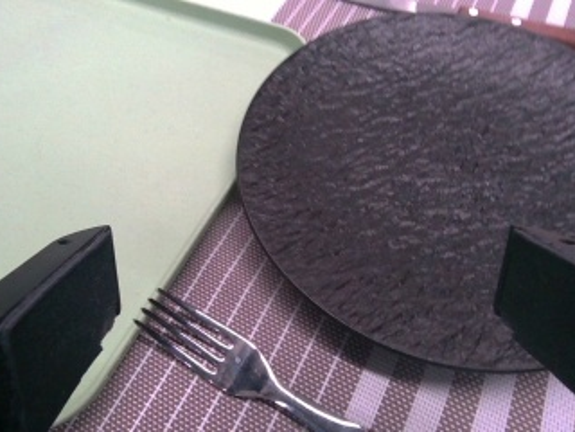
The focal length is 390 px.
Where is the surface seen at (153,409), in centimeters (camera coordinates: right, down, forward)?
(-5.8, 8.3, 16.4)

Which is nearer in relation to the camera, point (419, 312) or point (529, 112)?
point (419, 312)

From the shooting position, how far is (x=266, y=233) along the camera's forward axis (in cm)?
17.9

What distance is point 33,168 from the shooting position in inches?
8.96

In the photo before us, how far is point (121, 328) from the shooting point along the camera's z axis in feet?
0.586

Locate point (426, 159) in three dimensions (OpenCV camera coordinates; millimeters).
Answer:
(73, -30, 209)

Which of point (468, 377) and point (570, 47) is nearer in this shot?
point (468, 377)

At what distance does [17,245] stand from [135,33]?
174 millimetres

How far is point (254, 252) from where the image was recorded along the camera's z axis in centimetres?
19.9

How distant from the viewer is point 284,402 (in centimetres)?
16.2

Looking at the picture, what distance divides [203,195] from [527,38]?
0.683 feet

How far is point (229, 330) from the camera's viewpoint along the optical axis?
0.180m

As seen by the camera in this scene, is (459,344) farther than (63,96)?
No

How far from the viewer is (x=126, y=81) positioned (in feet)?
0.851

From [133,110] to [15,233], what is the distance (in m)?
0.101

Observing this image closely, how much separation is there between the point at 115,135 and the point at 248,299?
5.35 inches

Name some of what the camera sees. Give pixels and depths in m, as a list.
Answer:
- fork (238, 360): 0.172 m
- dark plate (448, 180): 0.202 m
- striped mat (392, 382): 0.166 m

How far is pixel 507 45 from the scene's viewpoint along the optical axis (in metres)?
0.234
